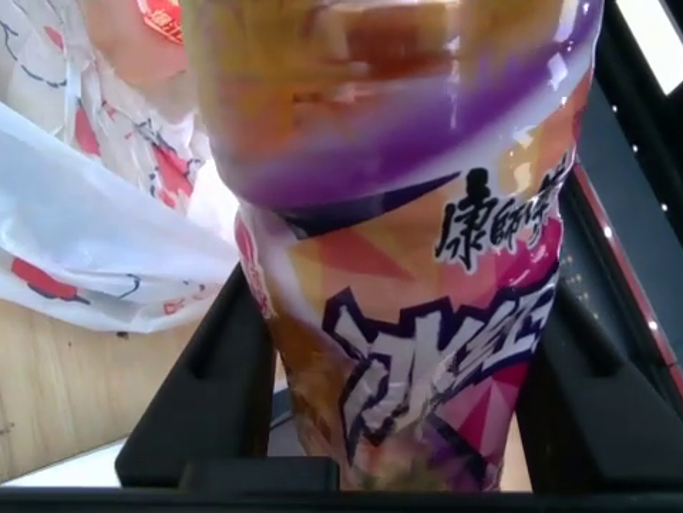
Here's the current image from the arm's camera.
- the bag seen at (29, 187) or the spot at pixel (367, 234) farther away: the bag seen at (29, 187)
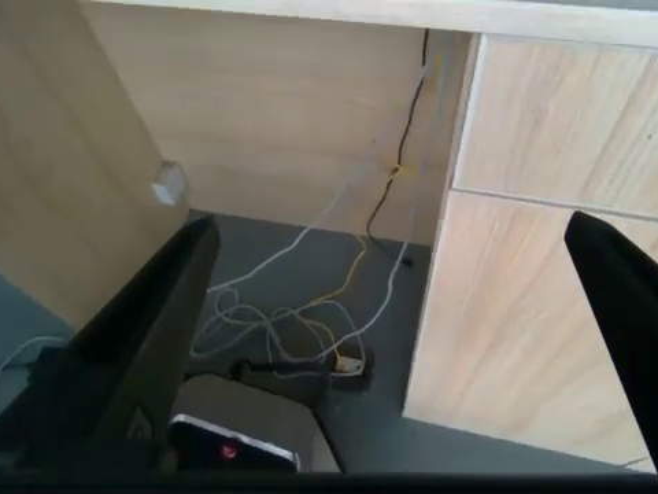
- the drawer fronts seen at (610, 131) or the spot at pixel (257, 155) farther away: the spot at pixel (257, 155)
